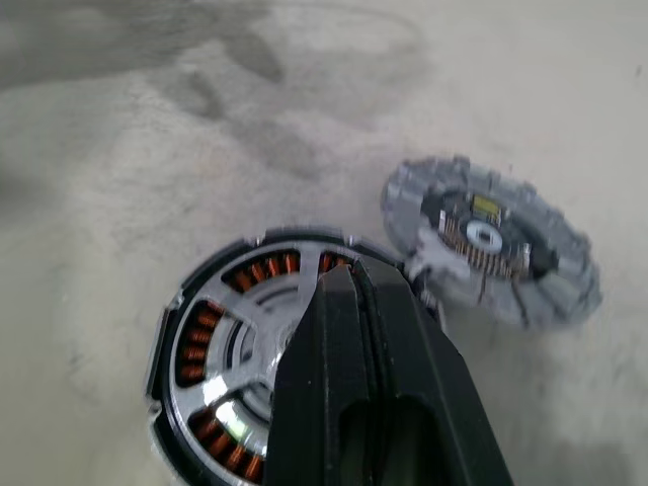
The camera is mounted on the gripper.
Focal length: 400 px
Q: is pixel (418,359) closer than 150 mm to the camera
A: Yes.
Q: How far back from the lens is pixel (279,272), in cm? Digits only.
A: 13.3
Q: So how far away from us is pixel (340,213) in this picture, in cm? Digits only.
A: 17.9
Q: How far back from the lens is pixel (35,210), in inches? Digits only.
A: 6.9
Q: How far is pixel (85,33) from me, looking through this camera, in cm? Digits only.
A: 26.4
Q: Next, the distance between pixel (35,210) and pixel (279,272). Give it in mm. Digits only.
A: 123
